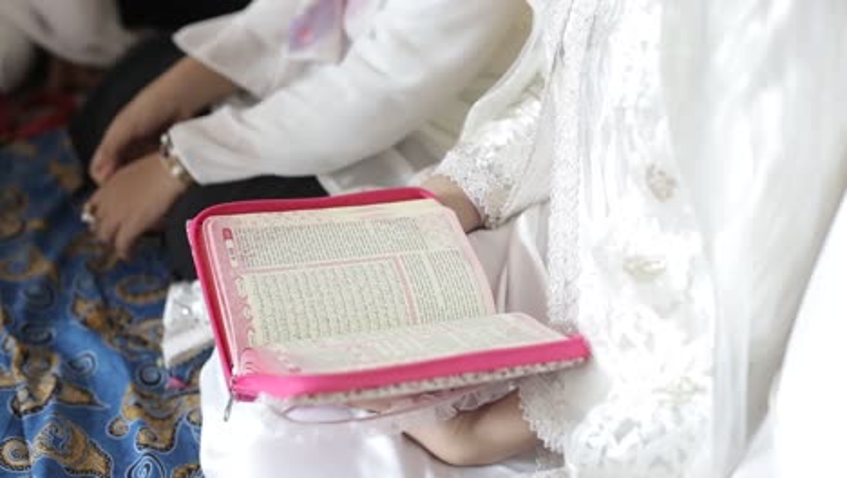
[request] What's the physical length of the book page located at [400, 346]?
Options: 19 cm | 34 cm | 11 cm
[reply] 19 cm
